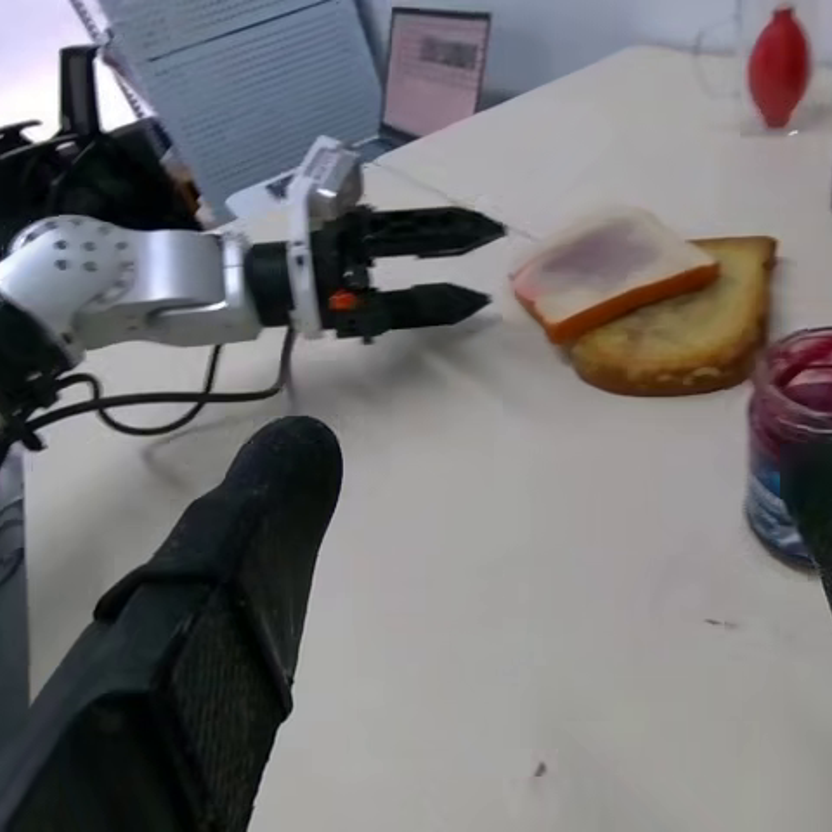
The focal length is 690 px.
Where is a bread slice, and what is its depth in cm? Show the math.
Pixel: (616, 264)
Edge pixels: (521, 304), (680, 239)
Span in pixels = sqrt((680 - 521)^2 + (304 - 239)^2) = 172 px
Real span: about 10.5 cm
Depth = focal length * real span / span in pixels = 690 * 10.5 / 172 = 42.1 cm
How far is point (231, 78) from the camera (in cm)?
138.3
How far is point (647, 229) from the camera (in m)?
0.44
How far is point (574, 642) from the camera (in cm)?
25.8
